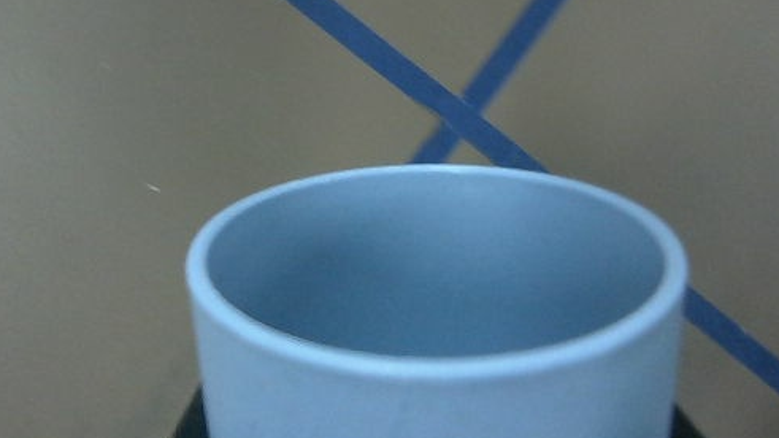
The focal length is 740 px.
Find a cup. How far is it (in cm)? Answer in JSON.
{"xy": [432, 338], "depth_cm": 14.9}
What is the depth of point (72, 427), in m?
0.243
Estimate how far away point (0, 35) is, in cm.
23.7
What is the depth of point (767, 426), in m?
0.275
